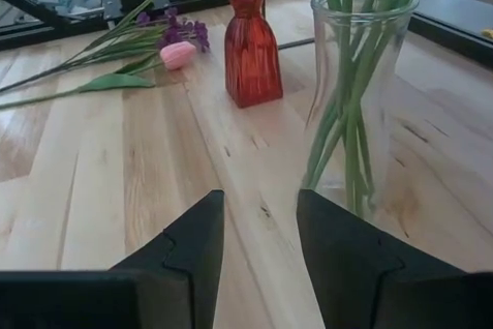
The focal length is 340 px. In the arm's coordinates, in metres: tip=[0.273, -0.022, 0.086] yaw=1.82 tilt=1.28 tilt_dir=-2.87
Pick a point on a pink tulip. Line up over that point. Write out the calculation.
Pink tulip: at (177, 54)
Spot straight below the gripper: below the picture
Error right in the picture ≈ -0.086 m
Error up in the picture ≈ 0.350 m
Picture right, in the arm's axes = (cos(yaw), sin(yaw)) = (cos(1.82), sin(1.82)) = (-0.247, 0.969)
Picture up, in the arm's axes = (-sin(yaw), cos(yaw)) = (-0.969, -0.247)
Move = error right * picture right + error up * picture up = -0.086 * (-0.247, 0.969) + 0.350 * (-0.969, -0.247) = (-0.318, -0.170) m
Goal = tip + move = (0.273, -0.022) + (-0.318, -0.170) = (-0.045, -0.192) m
Distance to move = sqrt((-0.318)^2 + (-0.170)^2) = 0.361 m
Lined up before moving (within 0.02 m)? 0.361 >= 0.02, so no
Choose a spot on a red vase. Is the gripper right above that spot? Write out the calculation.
Red vase: at (254, 89)
Spot straight below the gripper: below the picture
Error right in the picture ≈ 0.010 m
Error up in the picture ≈ 0.238 m
Picture right, in the arm's axes = (cos(yaw), sin(yaw)) = (cos(1.82), sin(1.82)) = (-0.247, 0.969)
Picture up, in the arm's axes = (-sin(yaw), cos(yaw)) = (-0.969, -0.247)
Move = error right * picture right + error up * picture up = 0.010 * (-0.247, 0.969) + 0.238 * (-0.969, -0.247) = (-0.233, -0.049) m
Goal = tip + move = (0.273, -0.022) + (-0.233, -0.049) = (0.040, -0.071) m
Distance to move = sqrt((-0.233)^2 + (-0.049)^2) = 0.238 m
Lined up (within 0.02 m)? 0.238 >= 0.02, so no
